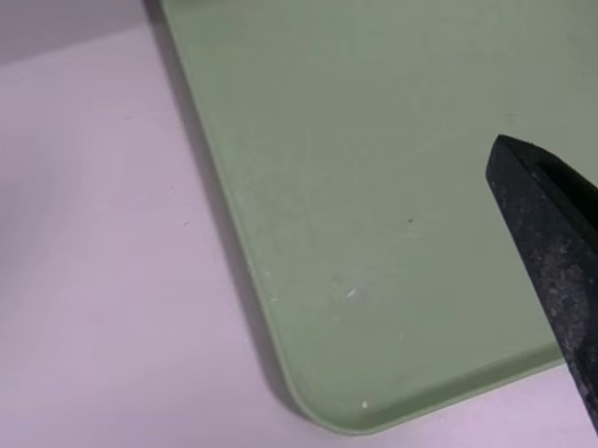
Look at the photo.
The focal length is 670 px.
<question>Is the spot at (71,40) less than 20 centimeters out from the lens?</question>
<answer>No</answer>
<question>What's the depth of the spot at (366,243) in this frame?</question>
<answer>34.4 centimeters</answer>
<question>Any idea how far the spot at (71,40) is from the spot at (366,243)?</question>
<answer>18.3 centimeters</answer>
<question>How far into the scene is the spot at (3,362), counting from the camera?</question>
<answer>30.0 centimeters</answer>
<question>The spot at (155,37) closer than 20 centimeters to the lens?</question>
<answer>No</answer>
<question>does the spot at (179,249) sit further than 60 centimeters away from the lens</question>
<answer>No</answer>
<question>In this picture, how far from the camera is the spot at (65,299)?</question>
<answer>30.9 centimeters</answer>
